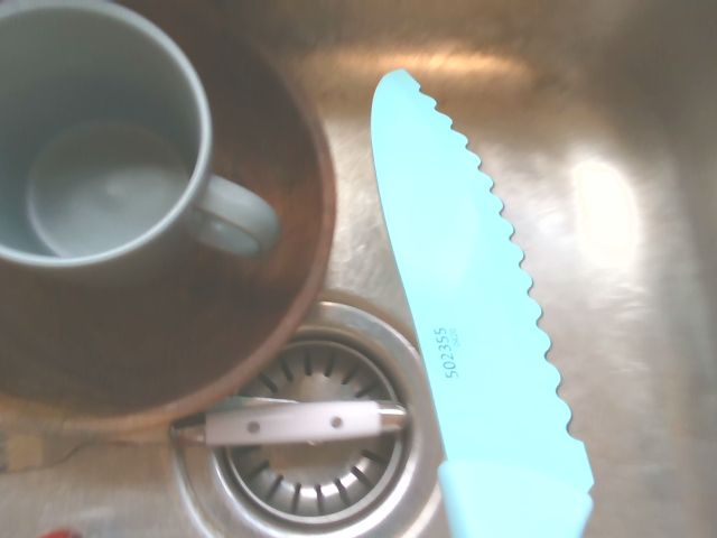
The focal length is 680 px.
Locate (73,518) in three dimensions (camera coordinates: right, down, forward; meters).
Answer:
(-0.115, 0.103, 0.276)

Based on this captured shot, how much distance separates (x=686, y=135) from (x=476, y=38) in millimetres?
107

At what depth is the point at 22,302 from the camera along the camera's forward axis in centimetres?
27.4

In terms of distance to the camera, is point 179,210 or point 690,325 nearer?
point 179,210

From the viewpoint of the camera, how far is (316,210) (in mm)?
272

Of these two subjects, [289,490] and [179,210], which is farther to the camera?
[289,490]

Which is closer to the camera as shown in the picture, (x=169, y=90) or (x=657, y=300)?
(x=169, y=90)

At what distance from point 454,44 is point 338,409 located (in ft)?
0.594

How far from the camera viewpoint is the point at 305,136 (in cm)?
27.6

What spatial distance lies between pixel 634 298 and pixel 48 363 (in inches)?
10.18

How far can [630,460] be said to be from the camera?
308mm

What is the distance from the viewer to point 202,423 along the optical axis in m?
0.281

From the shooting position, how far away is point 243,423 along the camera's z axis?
0.283 meters

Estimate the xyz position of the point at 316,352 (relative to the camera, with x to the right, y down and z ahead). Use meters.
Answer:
(-0.020, 0.041, 0.309)

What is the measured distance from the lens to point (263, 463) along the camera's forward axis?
30.0 cm

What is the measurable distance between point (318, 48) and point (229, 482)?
0.199 m

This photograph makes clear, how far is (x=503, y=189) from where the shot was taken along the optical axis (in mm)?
333

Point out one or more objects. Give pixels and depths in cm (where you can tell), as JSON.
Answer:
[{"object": "pale handle", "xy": [297, 421], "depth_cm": 28.9}, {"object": "brown bowl", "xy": [259, 304], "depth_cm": 28.0}, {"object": "drain strainer", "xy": [315, 488], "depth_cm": 30.0}, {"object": "turquoise serrated knife", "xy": [476, 325]}]
